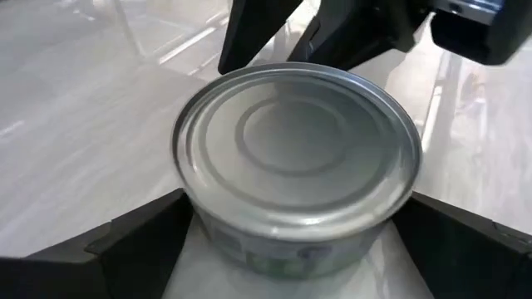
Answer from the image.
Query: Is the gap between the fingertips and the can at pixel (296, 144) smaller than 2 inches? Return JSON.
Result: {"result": true}
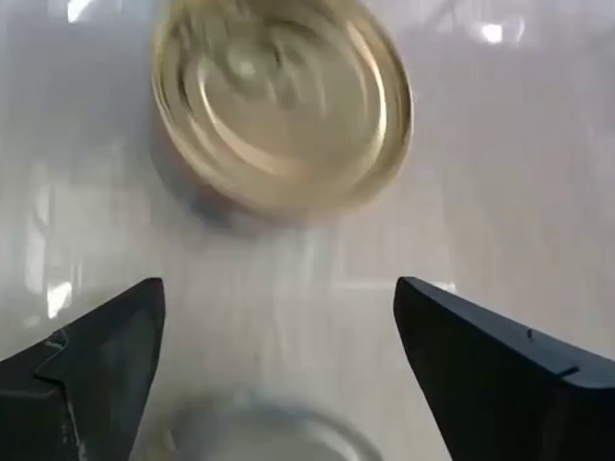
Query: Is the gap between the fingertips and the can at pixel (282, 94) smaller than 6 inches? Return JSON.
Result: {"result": true}
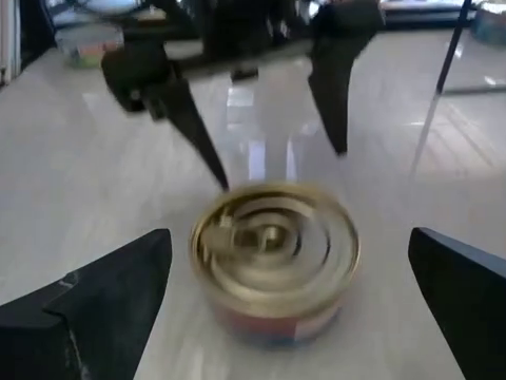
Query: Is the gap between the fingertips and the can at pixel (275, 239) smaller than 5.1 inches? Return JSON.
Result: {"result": true}
